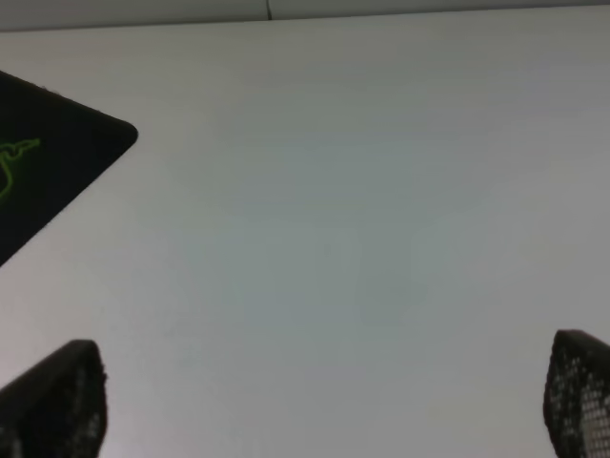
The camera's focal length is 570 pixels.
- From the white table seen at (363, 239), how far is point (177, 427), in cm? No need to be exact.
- Approximately 20 cm
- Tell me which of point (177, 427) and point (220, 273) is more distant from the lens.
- Point (220, 273)
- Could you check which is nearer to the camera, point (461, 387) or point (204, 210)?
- Point (461, 387)
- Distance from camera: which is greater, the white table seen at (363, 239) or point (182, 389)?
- The white table seen at (363, 239)
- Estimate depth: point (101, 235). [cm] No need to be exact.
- Approximately 49 cm
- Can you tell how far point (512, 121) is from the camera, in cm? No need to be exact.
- Approximately 55 cm
